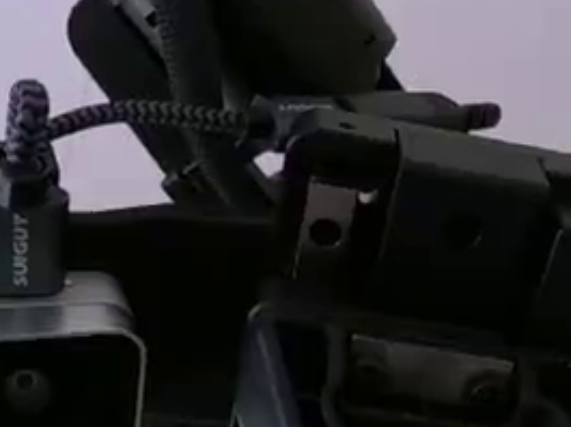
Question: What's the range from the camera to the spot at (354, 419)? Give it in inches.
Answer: 5.4 in

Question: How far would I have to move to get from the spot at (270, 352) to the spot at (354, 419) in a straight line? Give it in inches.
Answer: 0.7 in

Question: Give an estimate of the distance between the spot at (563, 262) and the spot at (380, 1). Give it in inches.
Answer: 27.9 in

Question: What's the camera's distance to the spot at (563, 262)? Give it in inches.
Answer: 5.5 in

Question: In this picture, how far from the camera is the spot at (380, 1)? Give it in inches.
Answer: 32.1 in

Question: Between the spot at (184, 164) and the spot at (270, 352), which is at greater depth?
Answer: The spot at (184, 164)

